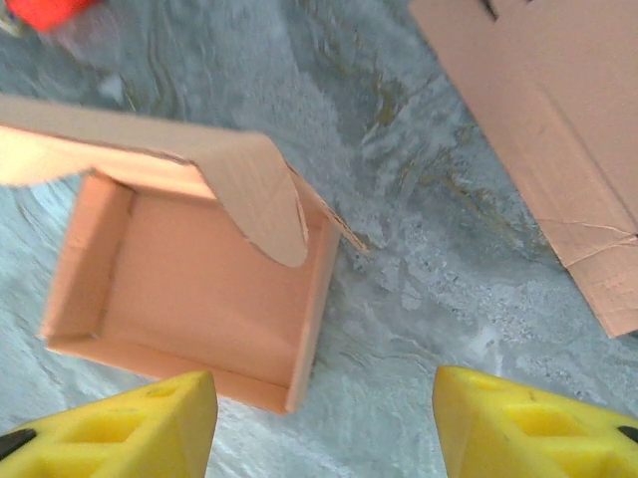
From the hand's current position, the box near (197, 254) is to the left.
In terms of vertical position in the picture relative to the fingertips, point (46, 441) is further down.
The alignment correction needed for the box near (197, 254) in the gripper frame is 8.0 centimetres left and 4.5 centimetres down.
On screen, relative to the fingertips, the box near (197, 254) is higher.
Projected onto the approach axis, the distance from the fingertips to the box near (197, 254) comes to 15.6 centimetres.
